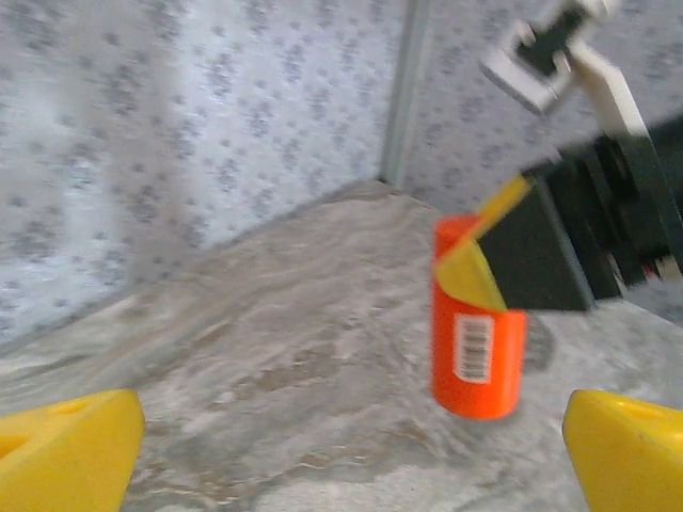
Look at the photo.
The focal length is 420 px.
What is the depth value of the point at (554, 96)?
18.2 cm
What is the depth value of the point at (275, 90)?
56.0 cm
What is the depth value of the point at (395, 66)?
73.5 cm
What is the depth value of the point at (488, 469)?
38.1 cm
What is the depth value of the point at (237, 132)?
54.3 cm
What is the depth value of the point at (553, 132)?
63.7 cm
